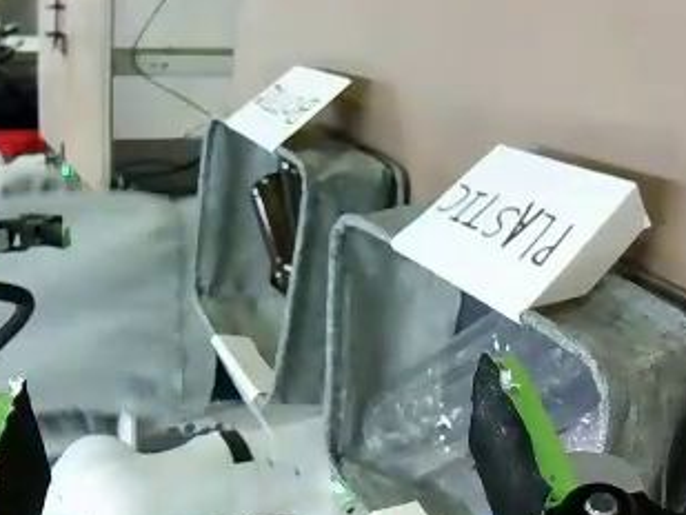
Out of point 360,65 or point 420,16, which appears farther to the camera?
point 360,65

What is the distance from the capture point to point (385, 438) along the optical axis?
2.136 ft

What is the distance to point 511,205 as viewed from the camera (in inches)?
18.29

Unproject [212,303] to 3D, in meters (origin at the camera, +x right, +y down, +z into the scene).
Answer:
(-0.147, 0.052, 0.908)

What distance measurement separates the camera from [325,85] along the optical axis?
2.327 feet

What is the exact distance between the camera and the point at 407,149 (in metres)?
0.671

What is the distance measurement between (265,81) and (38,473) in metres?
0.826

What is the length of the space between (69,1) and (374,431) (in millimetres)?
1833

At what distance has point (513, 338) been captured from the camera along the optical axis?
552mm

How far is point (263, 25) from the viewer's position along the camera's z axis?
0.916 m

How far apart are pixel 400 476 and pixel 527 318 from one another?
0.912 feet

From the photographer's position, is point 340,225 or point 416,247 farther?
point 340,225

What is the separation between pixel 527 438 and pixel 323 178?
0.520 m

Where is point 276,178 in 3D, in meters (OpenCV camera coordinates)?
(-0.065, -0.078, 0.799)

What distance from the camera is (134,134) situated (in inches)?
102.39

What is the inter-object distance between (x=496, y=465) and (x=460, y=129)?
0.489 m

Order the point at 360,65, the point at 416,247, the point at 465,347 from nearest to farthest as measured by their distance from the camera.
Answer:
1. the point at 416,247
2. the point at 465,347
3. the point at 360,65

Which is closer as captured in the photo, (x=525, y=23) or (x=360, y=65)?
(x=525, y=23)

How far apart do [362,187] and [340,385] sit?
0.160 m

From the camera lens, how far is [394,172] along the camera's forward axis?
675 mm

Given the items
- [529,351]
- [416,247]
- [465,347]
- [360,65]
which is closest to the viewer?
[416,247]

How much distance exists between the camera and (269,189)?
80.0 cm

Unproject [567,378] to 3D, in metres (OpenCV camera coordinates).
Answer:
(0.146, 0.078, 0.508)
